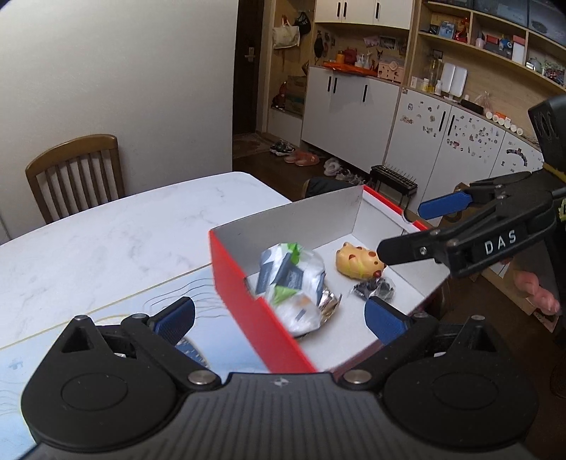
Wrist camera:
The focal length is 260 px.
Given the point at 333,171 and the point at 326,265, return the one farther from the camera. Tell me briefly.
=> It would be the point at 333,171.
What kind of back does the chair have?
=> Vertical slats
Would you say the white packet seen at 289,279 is behind the point seen at 357,263, depth-wise, from the camera's view? (yes/no)
=> No
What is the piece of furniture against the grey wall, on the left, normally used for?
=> Sitting on
What's the distance from my viewpoint to the point seen at 329,304? Tell me briefly.
=> 32.3 centimeters, roughly.
Depth estimate for the point at 342,318, please. Tell me briefly.
=> 35.1 centimeters.
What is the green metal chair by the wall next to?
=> The chair is brown wood; it's beside the white table.
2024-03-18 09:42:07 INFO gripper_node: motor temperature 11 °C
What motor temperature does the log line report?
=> The log line reports a motor temperature of 11 °C.
